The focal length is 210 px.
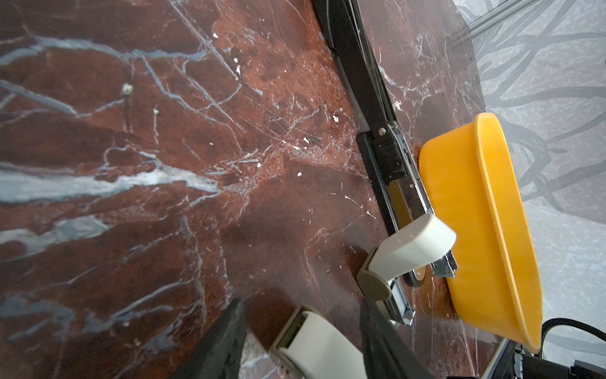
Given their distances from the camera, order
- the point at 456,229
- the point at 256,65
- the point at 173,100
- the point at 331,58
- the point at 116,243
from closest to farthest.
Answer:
the point at 116,243
the point at 173,100
the point at 256,65
the point at 331,58
the point at 456,229

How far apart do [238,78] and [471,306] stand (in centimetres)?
31.6

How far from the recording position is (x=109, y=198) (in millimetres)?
86

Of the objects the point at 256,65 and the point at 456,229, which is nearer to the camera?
the point at 256,65

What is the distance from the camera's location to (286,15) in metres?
0.164

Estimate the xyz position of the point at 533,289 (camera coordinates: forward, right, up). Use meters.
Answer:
(0.286, 0.312, -0.127)

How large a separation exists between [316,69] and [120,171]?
0.490 ft

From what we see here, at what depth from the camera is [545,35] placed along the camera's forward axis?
0.557 m

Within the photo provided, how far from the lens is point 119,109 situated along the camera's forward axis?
0.092 metres

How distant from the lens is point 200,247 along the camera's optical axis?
0.338 feet

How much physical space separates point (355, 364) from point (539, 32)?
35.30 inches

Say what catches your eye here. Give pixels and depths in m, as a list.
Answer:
- yellow tub (466, 203): 0.222 m
- open cream stapler (412, 245): 0.117 m
- long black stapler (370, 98): 0.179 m

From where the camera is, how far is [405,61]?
0.963 feet

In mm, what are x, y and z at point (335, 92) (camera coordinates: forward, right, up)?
(186, 29, 79)

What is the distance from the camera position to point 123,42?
0.317 ft

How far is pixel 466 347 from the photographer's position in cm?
27.1

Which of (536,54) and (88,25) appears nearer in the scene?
(88,25)

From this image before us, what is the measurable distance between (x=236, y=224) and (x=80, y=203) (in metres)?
0.061
